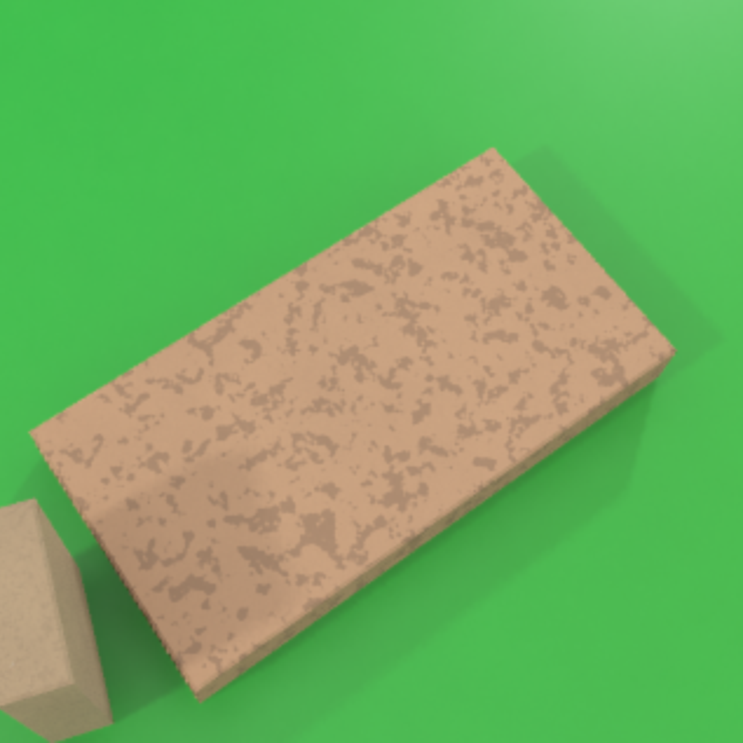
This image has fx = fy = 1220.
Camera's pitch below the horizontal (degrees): 67 deg
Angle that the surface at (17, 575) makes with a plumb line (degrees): 90 deg
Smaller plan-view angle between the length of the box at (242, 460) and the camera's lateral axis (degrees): 36 deg
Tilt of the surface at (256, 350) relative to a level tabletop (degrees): 0 deg
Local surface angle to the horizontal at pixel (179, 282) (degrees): 0 deg
